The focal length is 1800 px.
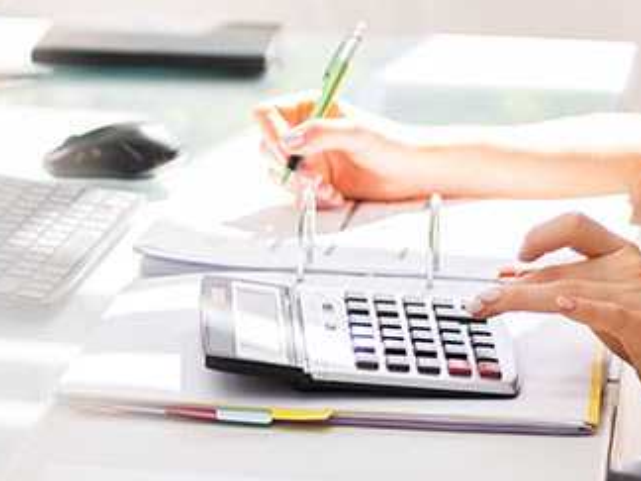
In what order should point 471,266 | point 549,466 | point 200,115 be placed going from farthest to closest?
point 200,115 → point 471,266 → point 549,466

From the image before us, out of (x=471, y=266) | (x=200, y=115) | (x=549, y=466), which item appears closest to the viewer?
(x=549, y=466)

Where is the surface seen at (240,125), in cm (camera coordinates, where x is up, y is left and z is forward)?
(10, 7, 154)

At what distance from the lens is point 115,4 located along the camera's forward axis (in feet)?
7.40

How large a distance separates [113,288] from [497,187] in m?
0.31

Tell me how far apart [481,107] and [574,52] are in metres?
0.25

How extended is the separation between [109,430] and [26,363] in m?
0.11

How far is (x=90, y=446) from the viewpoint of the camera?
3.00ft

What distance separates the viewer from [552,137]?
1.32 metres

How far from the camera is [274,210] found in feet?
4.24

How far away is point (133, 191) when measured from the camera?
1372 mm

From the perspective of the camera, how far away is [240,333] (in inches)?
38.7

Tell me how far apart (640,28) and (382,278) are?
1113 mm

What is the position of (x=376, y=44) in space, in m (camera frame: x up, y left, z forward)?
(0.20, -0.06, 1.84)

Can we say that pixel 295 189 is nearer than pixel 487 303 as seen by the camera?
No

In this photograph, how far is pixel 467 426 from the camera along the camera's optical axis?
0.94 meters

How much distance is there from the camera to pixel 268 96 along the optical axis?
164 cm

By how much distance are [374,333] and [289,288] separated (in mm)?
83

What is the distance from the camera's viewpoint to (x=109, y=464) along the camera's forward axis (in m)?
0.90

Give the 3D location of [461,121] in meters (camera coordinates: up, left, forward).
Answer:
(0.10, -0.12, 1.55)

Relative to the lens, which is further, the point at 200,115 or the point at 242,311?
the point at 200,115

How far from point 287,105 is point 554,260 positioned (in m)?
0.28

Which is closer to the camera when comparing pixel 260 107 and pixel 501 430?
pixel 501 430
